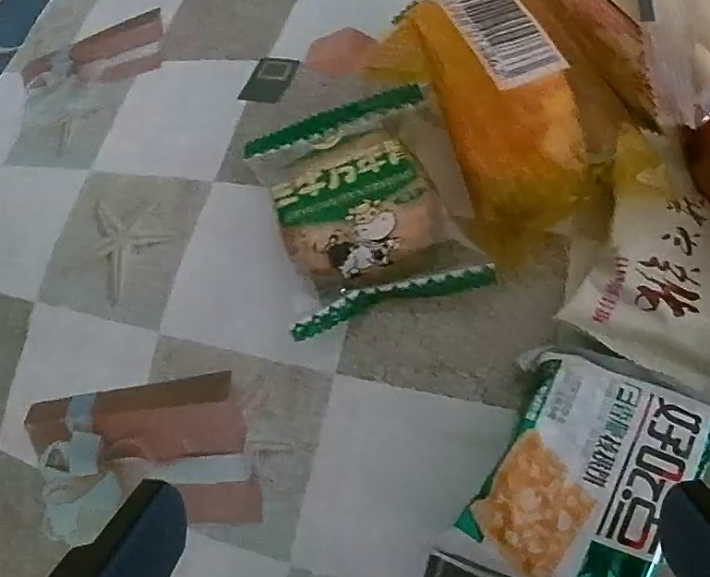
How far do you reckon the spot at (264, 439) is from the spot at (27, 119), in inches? around 8.4 in
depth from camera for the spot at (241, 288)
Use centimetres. around 19.3 cm
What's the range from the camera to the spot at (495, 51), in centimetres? around 15.4 cm
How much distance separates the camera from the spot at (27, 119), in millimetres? around 252 mm
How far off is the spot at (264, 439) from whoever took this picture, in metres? around 0.173 m
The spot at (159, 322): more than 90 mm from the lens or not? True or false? true
